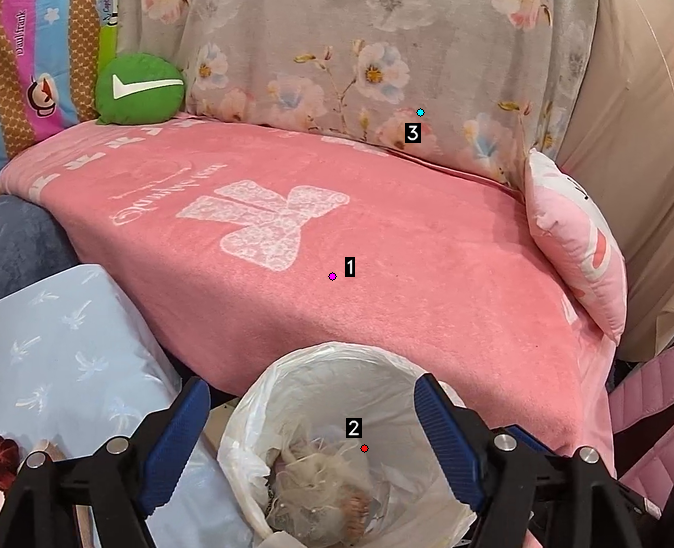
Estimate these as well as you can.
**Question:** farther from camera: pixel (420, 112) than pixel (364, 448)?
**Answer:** Yep

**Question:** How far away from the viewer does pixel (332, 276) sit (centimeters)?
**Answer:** ~41.0 centimeters

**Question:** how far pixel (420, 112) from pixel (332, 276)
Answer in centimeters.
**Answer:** ~62.4 centimeters

